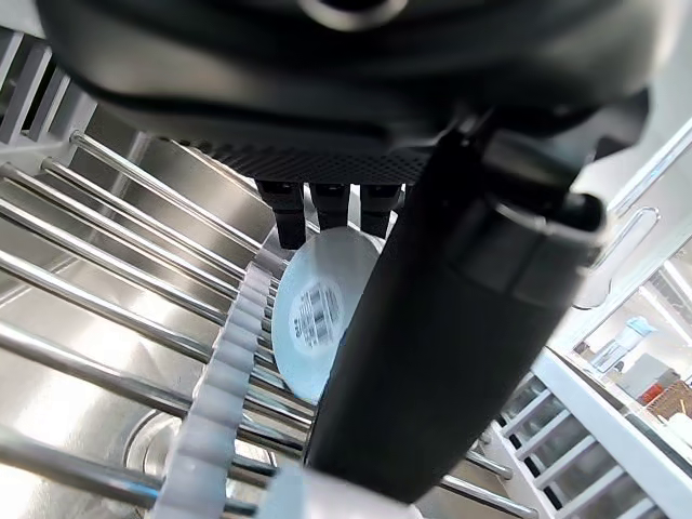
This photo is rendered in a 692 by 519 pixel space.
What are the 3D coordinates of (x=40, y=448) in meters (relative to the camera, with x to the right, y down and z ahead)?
(-0.081, 0.043, 0.079)

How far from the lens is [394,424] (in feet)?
0.202

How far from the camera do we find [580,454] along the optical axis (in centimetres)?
19.6

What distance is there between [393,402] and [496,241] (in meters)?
0.034

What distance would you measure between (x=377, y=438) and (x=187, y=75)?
0.070 meters

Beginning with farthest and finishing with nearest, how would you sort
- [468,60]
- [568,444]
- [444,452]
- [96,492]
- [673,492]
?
[568,444] → [673,492] → [96,492] → [444,452] → [468,60]

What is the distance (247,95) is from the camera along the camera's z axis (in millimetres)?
49

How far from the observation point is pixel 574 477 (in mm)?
191

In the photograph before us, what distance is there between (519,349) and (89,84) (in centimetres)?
8.1

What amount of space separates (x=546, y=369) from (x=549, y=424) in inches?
1.57

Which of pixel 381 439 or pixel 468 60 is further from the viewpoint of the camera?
pixel 381 439

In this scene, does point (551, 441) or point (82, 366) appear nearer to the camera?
point (82, 366)

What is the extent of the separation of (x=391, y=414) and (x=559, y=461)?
0.204 meters

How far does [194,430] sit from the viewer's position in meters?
0.093

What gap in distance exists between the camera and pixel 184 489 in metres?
0.079

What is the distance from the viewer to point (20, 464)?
7.7cm

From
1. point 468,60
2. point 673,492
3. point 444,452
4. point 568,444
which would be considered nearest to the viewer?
point 468,60

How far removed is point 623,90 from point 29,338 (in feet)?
0.481

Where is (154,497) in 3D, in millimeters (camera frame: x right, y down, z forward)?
(-45, 48, 69)

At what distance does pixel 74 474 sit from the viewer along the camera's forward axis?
8.0 centimetres

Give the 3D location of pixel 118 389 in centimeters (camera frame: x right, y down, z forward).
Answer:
(-7.4, 3.4, 9.7)

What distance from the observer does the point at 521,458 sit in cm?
22.0
